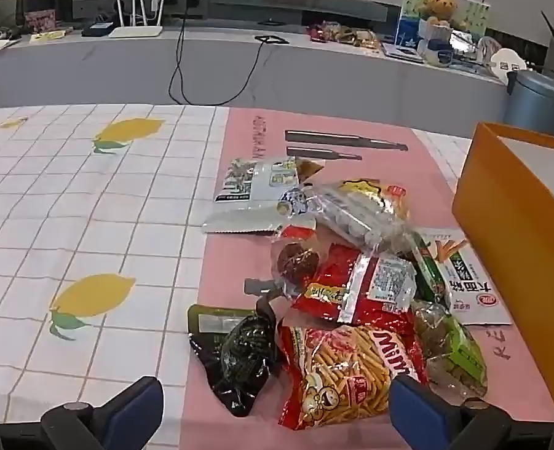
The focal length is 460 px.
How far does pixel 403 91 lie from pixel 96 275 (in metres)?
1.503

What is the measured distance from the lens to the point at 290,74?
1.588 metres

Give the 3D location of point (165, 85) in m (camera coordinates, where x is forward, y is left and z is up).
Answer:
(1.601, 0.407, 0.521)

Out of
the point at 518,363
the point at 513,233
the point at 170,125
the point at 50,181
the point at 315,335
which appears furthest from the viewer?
the point at 170,125

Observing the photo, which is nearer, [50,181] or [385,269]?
[385,269]

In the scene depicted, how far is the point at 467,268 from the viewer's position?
39.4 centimetres

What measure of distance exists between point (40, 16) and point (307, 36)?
3.759ft

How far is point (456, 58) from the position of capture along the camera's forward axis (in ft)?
5.352

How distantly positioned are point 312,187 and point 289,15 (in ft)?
5.151

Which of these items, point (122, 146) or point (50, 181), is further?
point (122, 146)

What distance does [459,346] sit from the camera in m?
0.275

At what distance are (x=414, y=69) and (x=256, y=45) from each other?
1.872 ft

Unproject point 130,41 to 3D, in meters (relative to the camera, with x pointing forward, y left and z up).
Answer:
(1.498, 0.520, 0.670)

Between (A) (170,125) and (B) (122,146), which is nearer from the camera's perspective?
(B) (122,146)

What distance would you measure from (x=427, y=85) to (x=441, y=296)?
142.5 centimetres

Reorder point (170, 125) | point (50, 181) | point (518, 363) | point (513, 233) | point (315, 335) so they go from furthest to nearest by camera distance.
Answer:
1. point (170, 125)
2. point (50, 181)
3. point (513, 233)
4. point (518, 363)
5. point (315, 335)

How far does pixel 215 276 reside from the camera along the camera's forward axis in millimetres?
371

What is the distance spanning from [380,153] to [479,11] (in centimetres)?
149.8

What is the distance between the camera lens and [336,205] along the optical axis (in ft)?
1.265

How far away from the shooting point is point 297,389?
0.258 meters

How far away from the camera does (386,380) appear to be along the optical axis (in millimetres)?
260

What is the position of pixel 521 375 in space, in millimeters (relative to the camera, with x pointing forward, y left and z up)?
(307, -192, -112)

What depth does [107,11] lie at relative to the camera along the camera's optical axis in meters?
1.641
